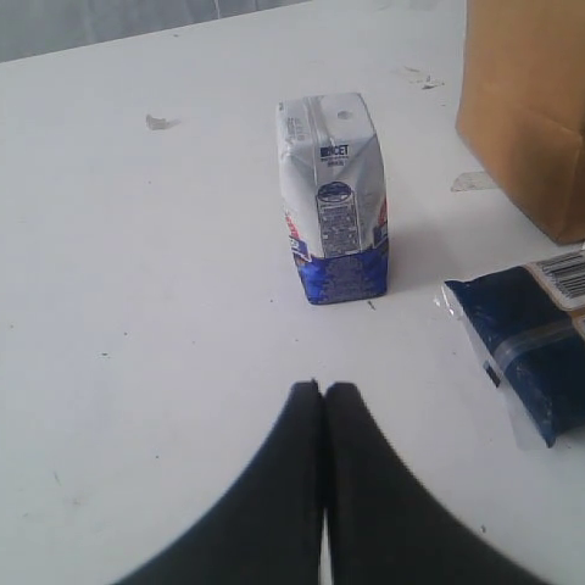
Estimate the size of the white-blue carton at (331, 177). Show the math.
True size ≈ 10.8 cm
Edges: (324, 95), (344, 302)
Apparent size = sqrt((344 - 324)^2 + (302 - 95)^2) = 208 px
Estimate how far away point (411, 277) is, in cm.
33.9
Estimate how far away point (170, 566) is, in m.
0.06
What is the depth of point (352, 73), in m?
0.54
